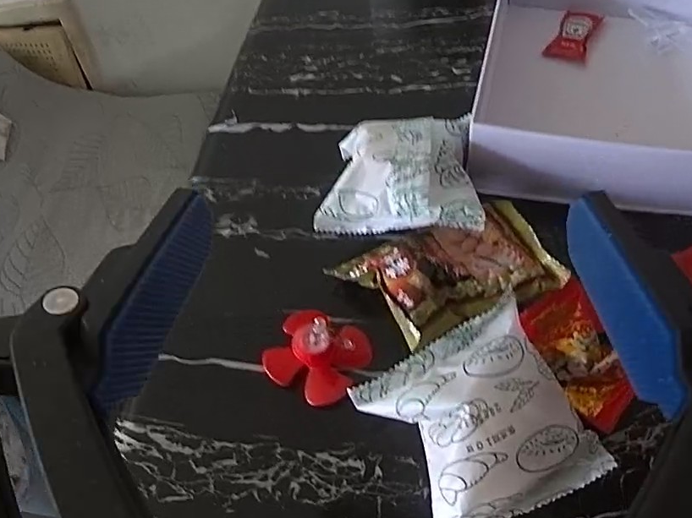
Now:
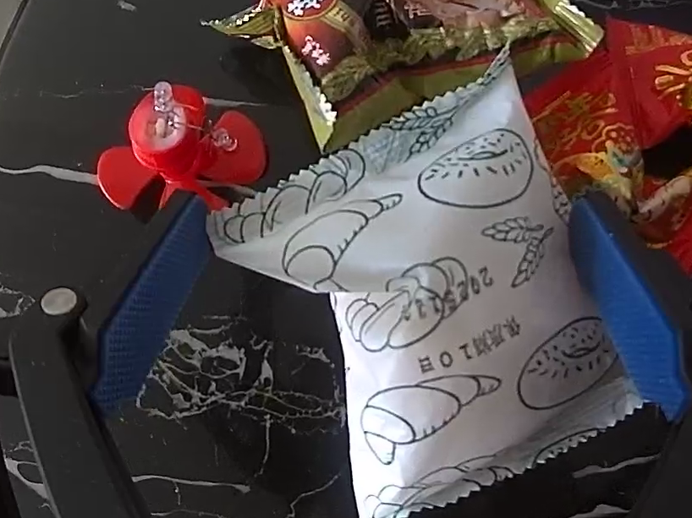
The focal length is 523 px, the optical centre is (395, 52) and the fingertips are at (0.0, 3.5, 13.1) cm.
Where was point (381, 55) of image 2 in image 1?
[441, 296]
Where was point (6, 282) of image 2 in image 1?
[190, 432]
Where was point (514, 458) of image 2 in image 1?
[523, 502]
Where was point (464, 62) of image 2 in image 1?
[488, 297]
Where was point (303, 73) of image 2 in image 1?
[397, 309]
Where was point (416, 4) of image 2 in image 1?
[460, 266]
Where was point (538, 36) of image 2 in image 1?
[531, 279]
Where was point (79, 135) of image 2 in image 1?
[239, 339]
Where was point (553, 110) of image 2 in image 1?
[543, 316]
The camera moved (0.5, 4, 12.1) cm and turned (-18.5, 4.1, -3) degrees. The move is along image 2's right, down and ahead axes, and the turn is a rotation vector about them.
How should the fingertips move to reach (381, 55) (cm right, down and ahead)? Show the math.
Match in image 1: (441, 296)
Lens distortion: too large to triangulate
Depth ≈ 15.2 cm
Right of the camera = (x − centre x) × depth ÷ focal length = (381 − 395) × 15.2 ÷ 523 = -0.4 cm
Down from the camera = (y − centre y) × depth ÷ focal length = (55 − 52) × 15.2 ÷ 523 = 0.1 cm
From the fingertips = (right, down, depth) − fingertips = (-0.4, 0.1, 15.2) − (0.0, 3.5, 13.1) = (-0.4, -3.4, 2.1) cm
Would closing now pinch that exact spot? no
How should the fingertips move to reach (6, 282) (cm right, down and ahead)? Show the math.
Match in image 1: (190, 432)
Lens distortion: too large to triangulate
Depth ≈ 13.7 cm
Right of the camera ≈ -14.2 cm
Down from the camera ≈ 8.4 cm
From the fingertips = (right, down, depth) − fingertips = (-14.2, 8.4, 13.7) − (0.0, 3.5, 13.1) = (-14.2, 4.9, 0.6) cm
Would closing now pinch that exact spot? no
